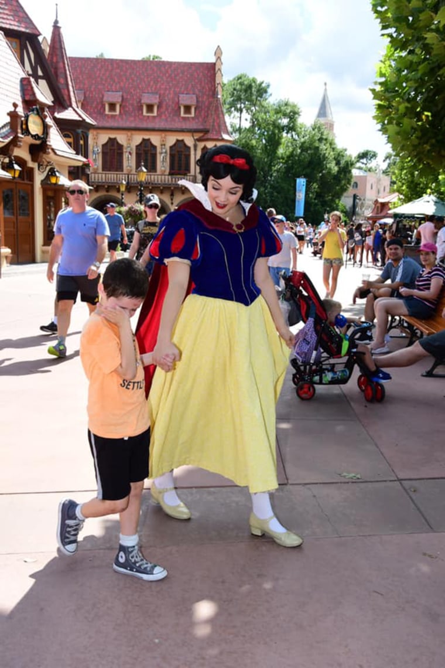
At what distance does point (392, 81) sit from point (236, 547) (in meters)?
7.05

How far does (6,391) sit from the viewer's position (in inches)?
223

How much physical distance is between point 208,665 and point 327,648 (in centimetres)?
46

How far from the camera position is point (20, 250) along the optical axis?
2072 cm

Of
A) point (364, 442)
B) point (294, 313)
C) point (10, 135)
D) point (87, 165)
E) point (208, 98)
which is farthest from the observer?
point (208, 98)

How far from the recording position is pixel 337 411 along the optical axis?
17.7ft

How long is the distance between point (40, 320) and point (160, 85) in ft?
137

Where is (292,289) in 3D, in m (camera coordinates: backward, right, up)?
(-5.63, 0.64, 0.40)

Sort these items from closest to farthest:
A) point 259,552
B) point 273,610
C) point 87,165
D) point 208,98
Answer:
point 273,610, point 259,552, point 87,165, point 208,98

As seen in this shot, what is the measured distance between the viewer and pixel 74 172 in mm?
33344

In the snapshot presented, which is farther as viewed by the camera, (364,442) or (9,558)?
(364,442)

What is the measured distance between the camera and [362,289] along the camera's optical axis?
27.3 ft

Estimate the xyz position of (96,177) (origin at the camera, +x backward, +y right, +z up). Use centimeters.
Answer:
(-4584, -932, 1162)

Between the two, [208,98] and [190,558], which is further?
[208,98]

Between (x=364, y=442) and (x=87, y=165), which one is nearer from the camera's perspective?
(x=364, y=442)

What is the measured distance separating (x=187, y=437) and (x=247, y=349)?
1.97 ft

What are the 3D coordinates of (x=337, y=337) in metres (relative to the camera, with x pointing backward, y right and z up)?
(-5.61, 1.04, -0.03)

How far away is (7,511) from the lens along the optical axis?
3412 mm

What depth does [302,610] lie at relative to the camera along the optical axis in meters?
2.59

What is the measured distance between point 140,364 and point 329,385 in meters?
3.60

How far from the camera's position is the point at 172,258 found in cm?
302

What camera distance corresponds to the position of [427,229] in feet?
48.7

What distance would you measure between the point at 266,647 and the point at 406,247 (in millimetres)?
13505
